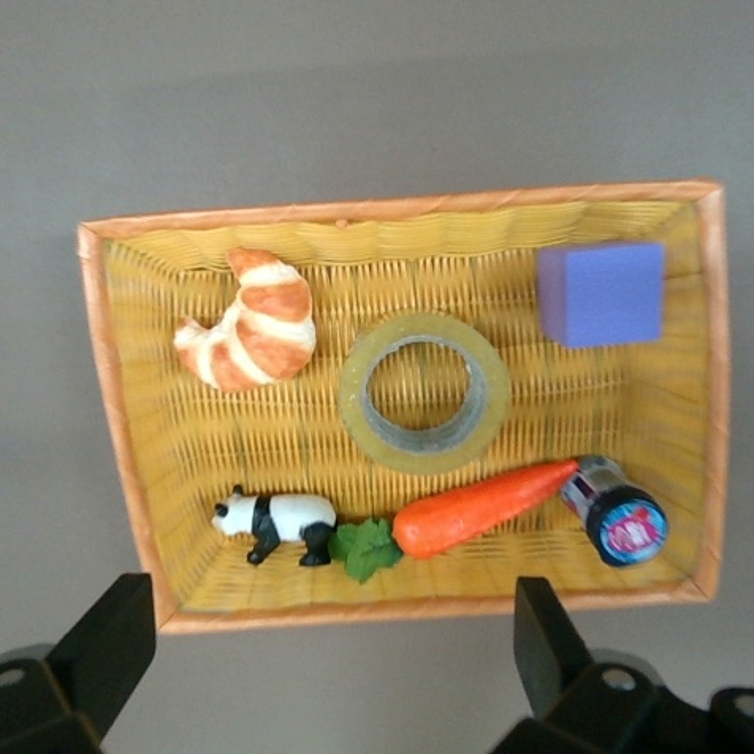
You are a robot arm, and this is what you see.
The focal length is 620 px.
Pick the item nearer the photo's right edge: the tape or the croissant?
A) the tape
B) the croissant
Answer: A
Sweeping right in the camera image, does the gripper travel toward or away from the croissant?
A) away from
B) toward
Answer: A
If the left half of the photo were blacked out, could you still see the part of the basket at (643,404)?
A) no
B) yes
Answer: B
Is the tape inside a full-height crop that spans from the image's left edge to the gripper?
A) no
B) yes
Answer: A
Sweeping your eyes across from the left edge, would the basket at (643,404) be seen after or before the midpoint?
A) before
B) after
Answer: B
